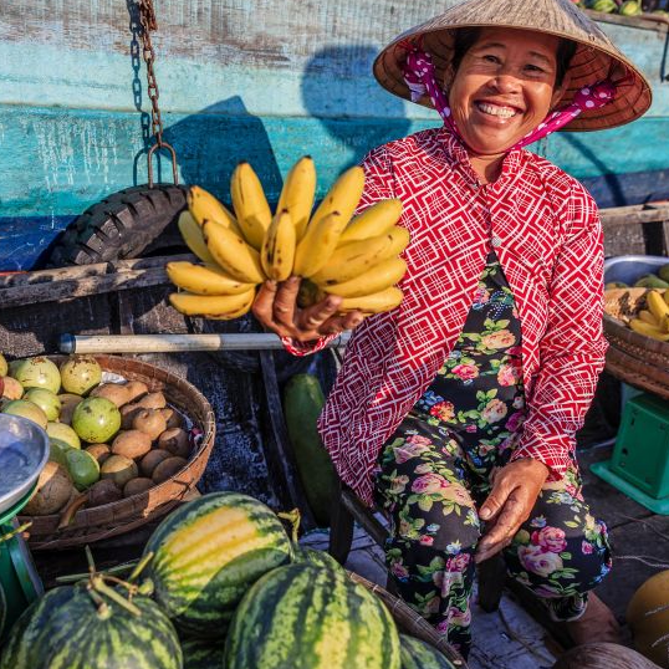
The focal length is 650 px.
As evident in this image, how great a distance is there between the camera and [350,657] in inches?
41.1

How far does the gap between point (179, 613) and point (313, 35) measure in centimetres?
329

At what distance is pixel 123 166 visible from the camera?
3.29 metres

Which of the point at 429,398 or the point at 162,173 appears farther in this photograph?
the point at 162,173

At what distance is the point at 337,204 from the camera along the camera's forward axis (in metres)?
1.42

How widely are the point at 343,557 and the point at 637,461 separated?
172cm

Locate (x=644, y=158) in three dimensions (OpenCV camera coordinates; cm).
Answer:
(285, -162, 595)

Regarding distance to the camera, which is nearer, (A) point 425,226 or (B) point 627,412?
(A) point 425,226

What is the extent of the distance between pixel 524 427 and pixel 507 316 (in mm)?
360

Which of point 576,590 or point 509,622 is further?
point 509,622

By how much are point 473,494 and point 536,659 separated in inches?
26.0

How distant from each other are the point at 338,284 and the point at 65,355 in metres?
1.77

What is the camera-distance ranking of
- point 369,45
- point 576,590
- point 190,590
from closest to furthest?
point 190,590, point 576,590, point 369,45

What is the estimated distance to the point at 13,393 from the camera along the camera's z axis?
2.39m

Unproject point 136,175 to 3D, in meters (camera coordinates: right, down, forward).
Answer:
(-1.04, -0.83, 3.36)

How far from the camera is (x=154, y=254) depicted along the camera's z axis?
11.3 ft

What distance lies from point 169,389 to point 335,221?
162 cm

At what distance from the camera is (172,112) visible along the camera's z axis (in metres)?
3.33

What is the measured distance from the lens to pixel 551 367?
211cm

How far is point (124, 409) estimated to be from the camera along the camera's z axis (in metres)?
2.55

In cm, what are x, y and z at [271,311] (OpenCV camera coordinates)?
(-15, -5, 150)

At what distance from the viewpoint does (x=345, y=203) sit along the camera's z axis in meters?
1.44

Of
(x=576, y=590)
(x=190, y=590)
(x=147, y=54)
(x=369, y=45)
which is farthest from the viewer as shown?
(x=369, y=45)
